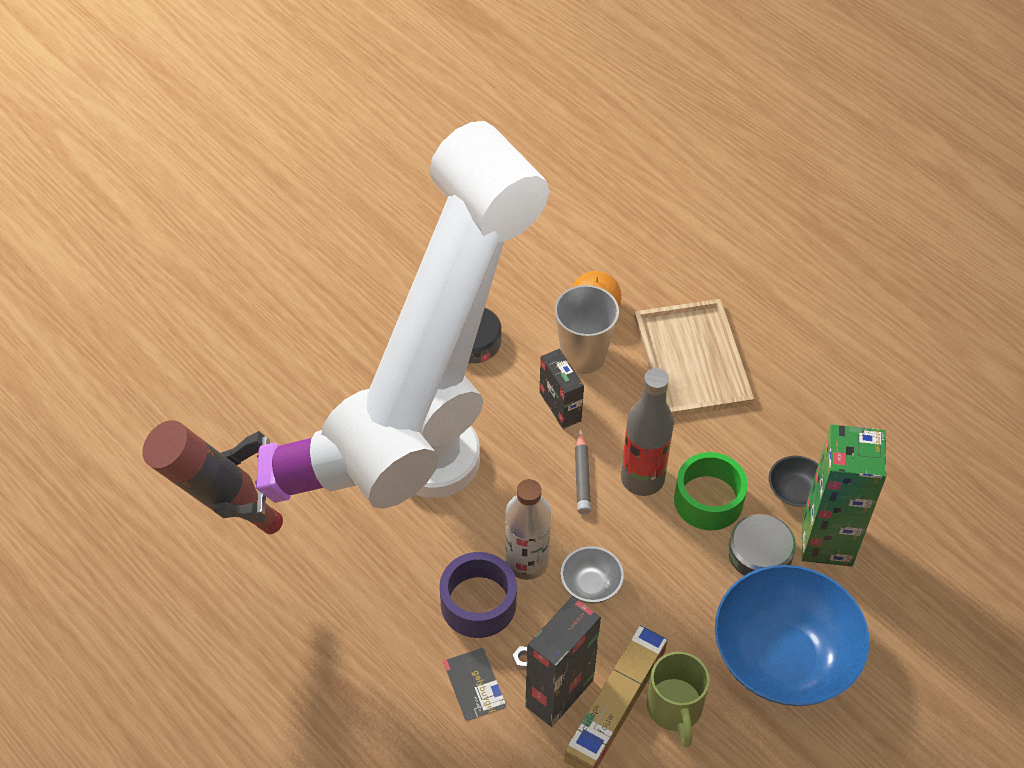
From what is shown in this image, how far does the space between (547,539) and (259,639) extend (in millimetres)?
385

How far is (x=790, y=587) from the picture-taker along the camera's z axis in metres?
2.036

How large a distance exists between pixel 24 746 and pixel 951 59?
1.781 meters

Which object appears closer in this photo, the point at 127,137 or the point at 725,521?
the point at 725,521

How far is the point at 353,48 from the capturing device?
2.645m

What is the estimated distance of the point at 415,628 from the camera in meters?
2.034

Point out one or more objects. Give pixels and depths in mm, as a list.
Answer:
- card (474, 684): 1989 mm
- box (615, 700): 1939 mm

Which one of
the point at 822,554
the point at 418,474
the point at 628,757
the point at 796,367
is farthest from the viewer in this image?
the point at 796,367

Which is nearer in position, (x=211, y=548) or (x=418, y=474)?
(x=418, y=474)

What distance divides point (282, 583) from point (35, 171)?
84.3 cm

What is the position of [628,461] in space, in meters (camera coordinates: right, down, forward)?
(0.153, 0.102, 2.103)

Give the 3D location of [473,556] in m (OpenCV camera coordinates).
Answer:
(-0.049, 0.220, 2.040)

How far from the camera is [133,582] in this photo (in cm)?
206.9

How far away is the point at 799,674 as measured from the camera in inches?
78.59

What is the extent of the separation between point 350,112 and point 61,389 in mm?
659

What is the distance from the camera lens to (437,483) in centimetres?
211.8

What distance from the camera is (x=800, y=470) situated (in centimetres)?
216.6

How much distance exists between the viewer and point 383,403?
1792 millimetres
